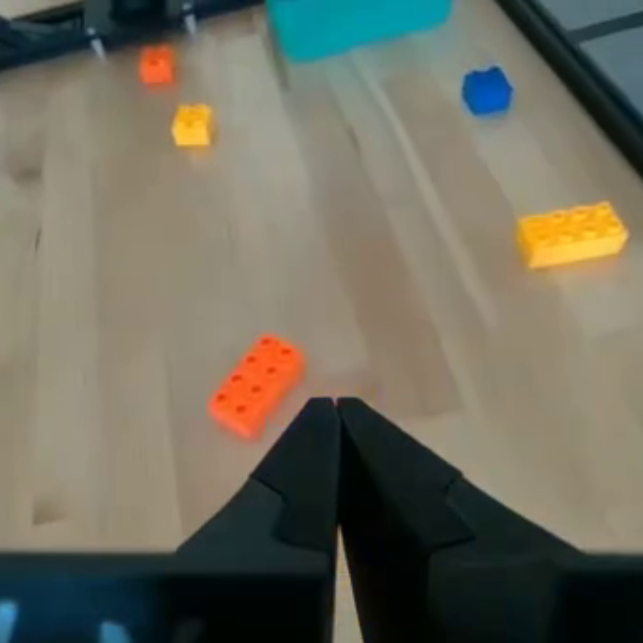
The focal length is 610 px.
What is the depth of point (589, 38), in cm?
187.5
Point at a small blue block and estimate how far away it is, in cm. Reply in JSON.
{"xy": [484, 83], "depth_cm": 52.5}
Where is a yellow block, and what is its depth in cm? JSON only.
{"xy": [580, 233], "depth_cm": 42.2}
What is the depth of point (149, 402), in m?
0.422
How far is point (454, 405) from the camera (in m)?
0.387
